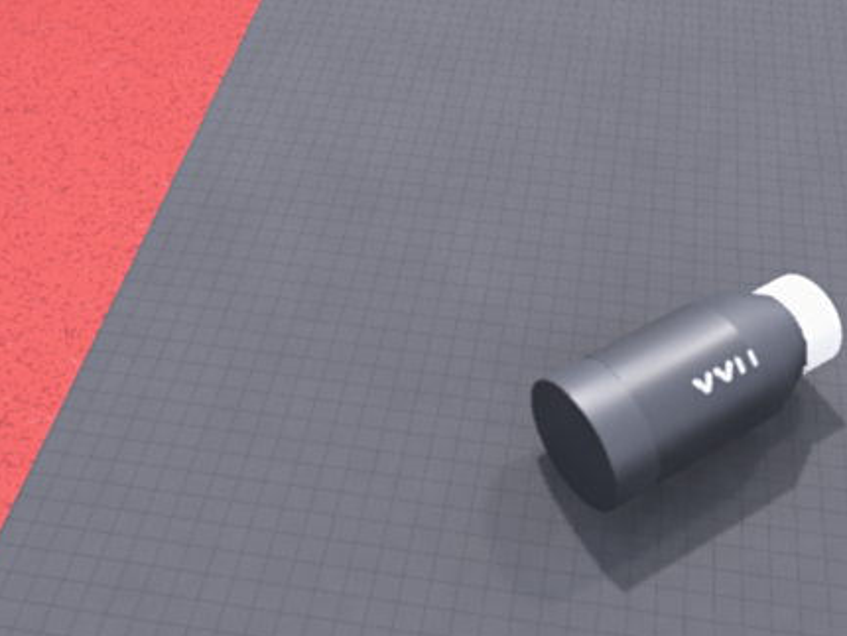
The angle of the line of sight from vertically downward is 39°.
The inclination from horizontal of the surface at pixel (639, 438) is 44°.
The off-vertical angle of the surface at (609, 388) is 90°.
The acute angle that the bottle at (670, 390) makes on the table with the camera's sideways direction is 30°.
